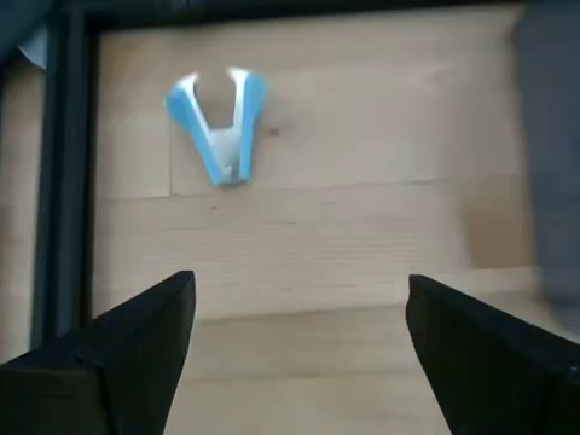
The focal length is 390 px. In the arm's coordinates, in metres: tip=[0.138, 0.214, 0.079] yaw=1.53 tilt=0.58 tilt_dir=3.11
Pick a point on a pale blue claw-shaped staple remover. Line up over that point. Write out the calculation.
Pale blue claw-shaped staple remover: at (224, 145)
Spot straight below the gripper: (284, 299)
Error right in the picture ≈ -0.030 m
Error up in the picture ≈ 0.074 m
Picture right, in the arm's axes = (cos(yaw), sin(yaw)) = (cos(1.53), sin(1.53)) = (0.041, 0.999)
Picture up, in the arm's axes = (-sin(yaw), cos(yaw)) = (-0.999, 0.041)
Move = error right * picture right + error up * picture up = -0.030 * (0.041, 0.999) + 0.074 * (-0.999, 0.041) = (-0.075, -0.027) m
New position = tip + move = (0.138, 0.214) + (-0.075, -0.027) = (0.063, 0.187) m
Length of the move = sqrt((-0.075)^2 + (-0.027)^2) = 0.080 m
Lined up to begin with (within 0.02 m)? 0.080 >= 0.02, so no
